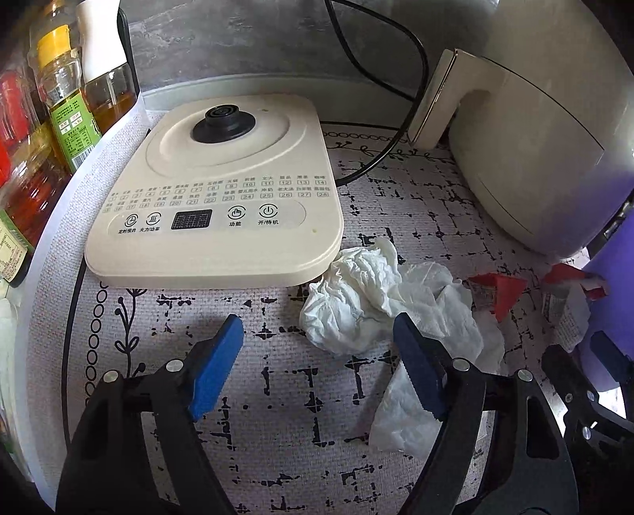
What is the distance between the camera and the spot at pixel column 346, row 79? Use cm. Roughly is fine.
23 cm

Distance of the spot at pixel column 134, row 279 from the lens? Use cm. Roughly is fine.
10 cm

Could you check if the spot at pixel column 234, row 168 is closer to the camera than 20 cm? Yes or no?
Yes

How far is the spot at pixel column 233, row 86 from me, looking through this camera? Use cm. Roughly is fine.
22 cm

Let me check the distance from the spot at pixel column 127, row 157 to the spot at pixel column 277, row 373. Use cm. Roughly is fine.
25 cm

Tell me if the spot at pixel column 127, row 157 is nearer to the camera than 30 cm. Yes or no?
Yes

